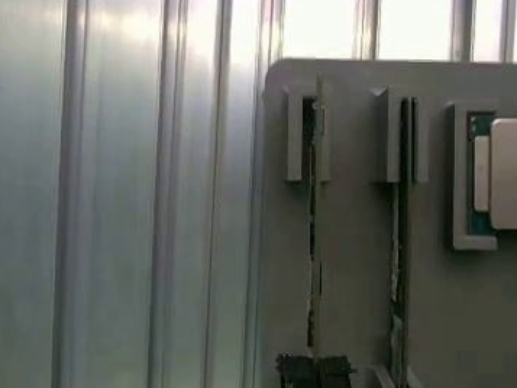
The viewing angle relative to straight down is 2 degrees.
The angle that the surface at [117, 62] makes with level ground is 0 degrees.
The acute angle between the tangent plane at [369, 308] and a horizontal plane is 1 degree.
